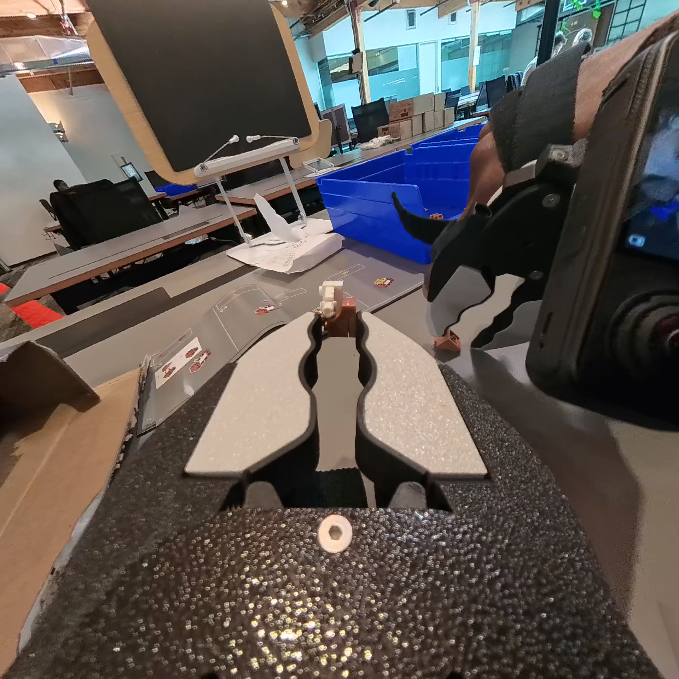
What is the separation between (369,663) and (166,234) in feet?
6.449

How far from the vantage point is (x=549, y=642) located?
1.51 inches

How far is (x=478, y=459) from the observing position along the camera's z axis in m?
0.065

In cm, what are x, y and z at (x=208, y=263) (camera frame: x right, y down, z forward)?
(-27.6, -16.0, 59.8)

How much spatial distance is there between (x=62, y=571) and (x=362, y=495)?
160 millimetres

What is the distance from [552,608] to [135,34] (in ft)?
2.457

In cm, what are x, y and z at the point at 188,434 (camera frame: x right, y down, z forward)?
(-3.7, 2.3, 7.0)

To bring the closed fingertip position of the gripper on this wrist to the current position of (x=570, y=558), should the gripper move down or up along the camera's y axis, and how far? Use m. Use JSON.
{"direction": "down", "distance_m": 0.049}

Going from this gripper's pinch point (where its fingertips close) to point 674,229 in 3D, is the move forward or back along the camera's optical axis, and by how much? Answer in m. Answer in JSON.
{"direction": "back", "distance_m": 0.074}

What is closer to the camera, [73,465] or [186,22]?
[73,465]

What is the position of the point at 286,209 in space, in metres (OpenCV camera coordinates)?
(-0.344, -0.849, 1.855)

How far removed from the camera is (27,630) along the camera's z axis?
0.128 meters

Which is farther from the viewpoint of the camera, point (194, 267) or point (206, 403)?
point (194, 267)

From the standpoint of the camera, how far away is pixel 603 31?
14.565 ft

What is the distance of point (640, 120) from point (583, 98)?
0.198ft

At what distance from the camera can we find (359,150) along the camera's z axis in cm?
250.9

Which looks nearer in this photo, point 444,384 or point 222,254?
point 444,384

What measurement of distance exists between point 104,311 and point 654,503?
68.5 centimetres

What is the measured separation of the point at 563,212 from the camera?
4.69 inches

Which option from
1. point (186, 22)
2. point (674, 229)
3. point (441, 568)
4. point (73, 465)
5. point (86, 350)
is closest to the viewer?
point (441, 568)

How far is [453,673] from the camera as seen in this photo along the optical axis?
0.118 feet

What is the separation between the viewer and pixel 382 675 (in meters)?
0.036

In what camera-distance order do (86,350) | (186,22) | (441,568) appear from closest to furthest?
(441,568) < (86,350) < (186,22)

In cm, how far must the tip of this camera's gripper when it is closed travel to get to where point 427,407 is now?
7.5

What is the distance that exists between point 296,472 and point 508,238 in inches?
5.47

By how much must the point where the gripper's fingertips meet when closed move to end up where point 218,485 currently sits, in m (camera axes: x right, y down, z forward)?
(-0.025, 0.042, -0.083)

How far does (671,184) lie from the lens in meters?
0.070
